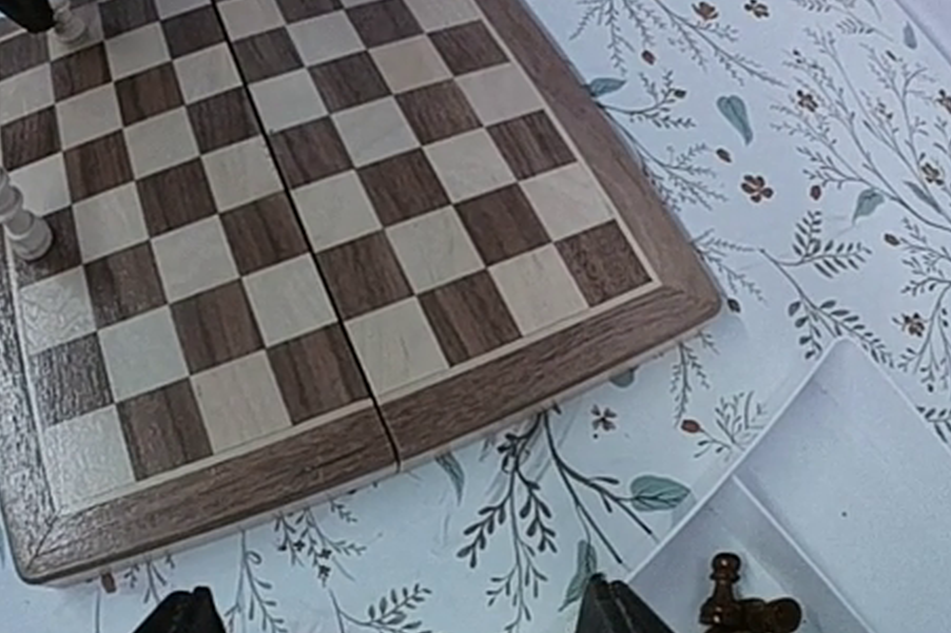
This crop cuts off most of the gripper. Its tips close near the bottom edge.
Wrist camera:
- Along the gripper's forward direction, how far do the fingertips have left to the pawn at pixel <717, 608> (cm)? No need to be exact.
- approx. 8 centimetres
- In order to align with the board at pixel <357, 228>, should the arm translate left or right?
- left
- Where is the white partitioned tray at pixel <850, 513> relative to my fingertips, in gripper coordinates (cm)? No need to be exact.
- right: 19 centimetres / down: 11 centimetres / forward: 11 centimetres
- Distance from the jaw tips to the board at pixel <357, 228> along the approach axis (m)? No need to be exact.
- approx. 0.19 metres
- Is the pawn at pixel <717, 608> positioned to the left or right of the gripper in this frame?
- right
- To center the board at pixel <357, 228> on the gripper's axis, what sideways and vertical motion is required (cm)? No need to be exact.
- left: 1 centimetre / down: 2 centimetres
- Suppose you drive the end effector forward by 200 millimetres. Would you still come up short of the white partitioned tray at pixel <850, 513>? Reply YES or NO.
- NO
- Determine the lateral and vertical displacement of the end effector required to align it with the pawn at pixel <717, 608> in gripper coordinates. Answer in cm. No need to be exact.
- right: 12 centimetres / down: 12 centimetres
